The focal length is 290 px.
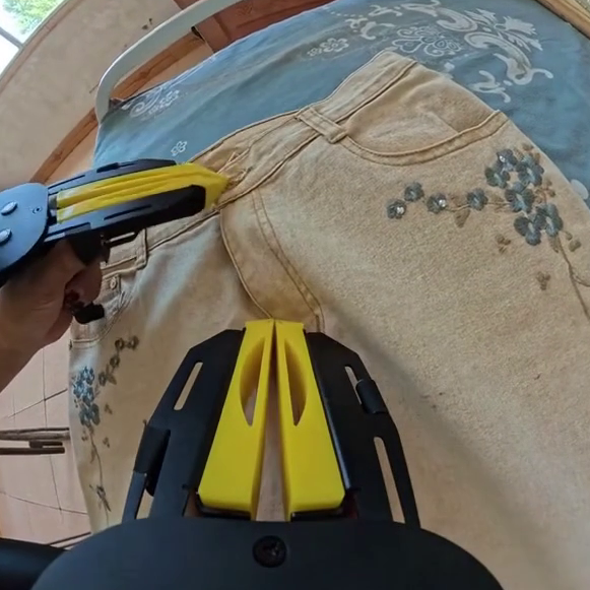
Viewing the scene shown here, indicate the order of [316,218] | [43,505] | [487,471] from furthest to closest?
[43,505]
[316,218]
[487,471]

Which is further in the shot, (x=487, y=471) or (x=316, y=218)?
(x=316, y=218)

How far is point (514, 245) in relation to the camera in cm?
16.6

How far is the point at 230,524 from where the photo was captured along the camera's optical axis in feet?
0.14

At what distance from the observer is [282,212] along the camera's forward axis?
234 millimetres

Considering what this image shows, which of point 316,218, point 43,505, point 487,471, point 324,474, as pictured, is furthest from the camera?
point 43,505

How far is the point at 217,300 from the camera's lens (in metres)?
0.24

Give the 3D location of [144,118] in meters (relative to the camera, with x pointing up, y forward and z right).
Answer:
(0.335, 0.432, -0.265)

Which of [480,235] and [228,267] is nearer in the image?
[480,235]

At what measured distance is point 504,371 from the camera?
6.01 inches

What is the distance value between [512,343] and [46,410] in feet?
7.09

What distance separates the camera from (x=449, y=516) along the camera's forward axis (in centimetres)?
13.6

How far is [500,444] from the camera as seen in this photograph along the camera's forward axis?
0.14 m

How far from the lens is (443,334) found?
172 millimetres

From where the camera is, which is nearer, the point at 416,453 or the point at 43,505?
the point at 416,453

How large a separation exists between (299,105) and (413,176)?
0.19 meters

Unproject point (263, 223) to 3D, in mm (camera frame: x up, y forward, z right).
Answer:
(60, 236, -26)

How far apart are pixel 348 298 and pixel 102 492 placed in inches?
12.85

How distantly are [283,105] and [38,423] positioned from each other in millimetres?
2214

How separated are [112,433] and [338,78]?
481 millimetres

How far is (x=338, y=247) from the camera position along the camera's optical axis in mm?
209

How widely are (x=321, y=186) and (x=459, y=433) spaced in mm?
208

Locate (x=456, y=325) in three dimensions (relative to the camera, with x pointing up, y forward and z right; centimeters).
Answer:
(-1.7, 17.1, 10.6)
